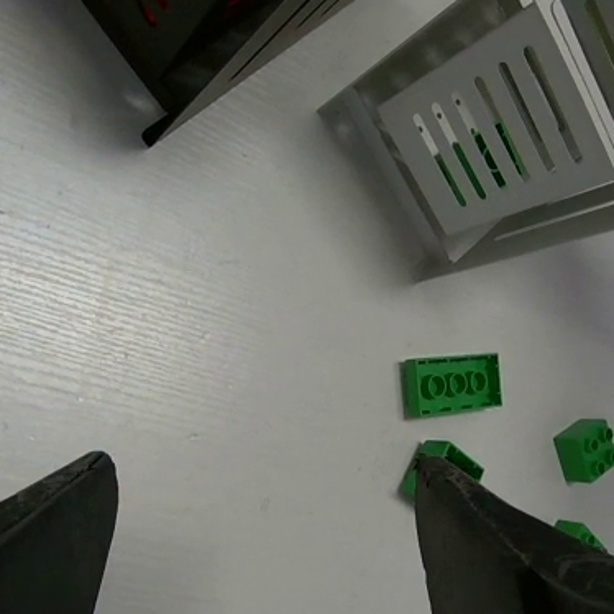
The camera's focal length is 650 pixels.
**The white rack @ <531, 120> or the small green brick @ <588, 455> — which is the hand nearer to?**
The white rack

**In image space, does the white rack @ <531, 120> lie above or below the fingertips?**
Above

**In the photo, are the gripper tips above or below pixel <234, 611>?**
Above

